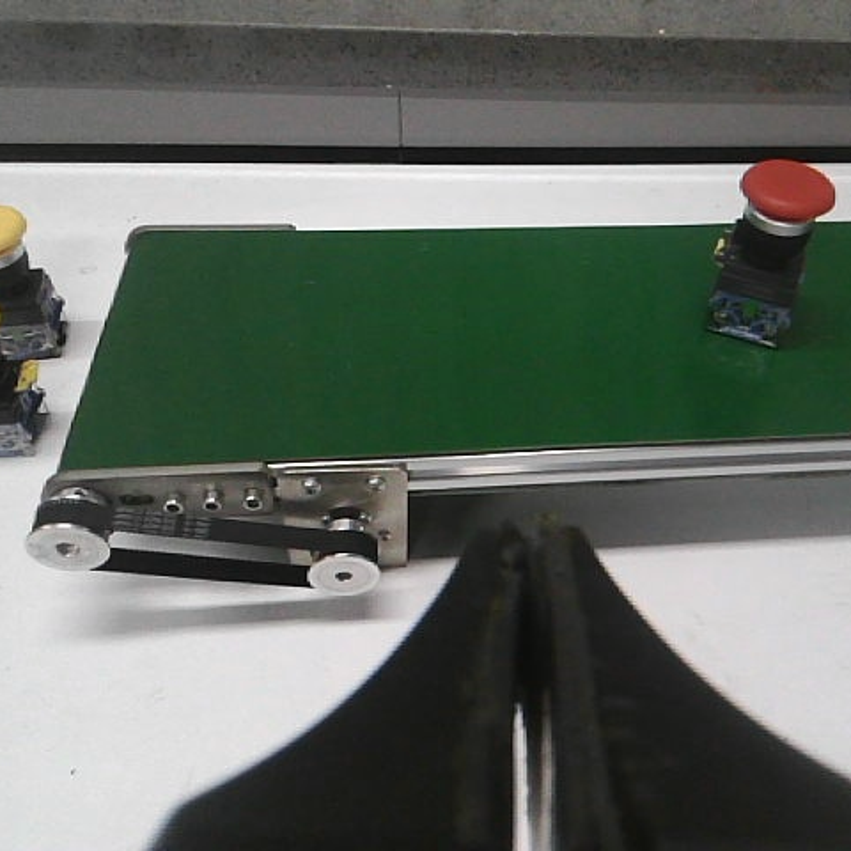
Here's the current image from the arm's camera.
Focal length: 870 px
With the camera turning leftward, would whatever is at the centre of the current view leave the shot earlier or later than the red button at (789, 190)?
Later
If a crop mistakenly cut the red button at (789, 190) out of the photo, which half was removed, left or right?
Right
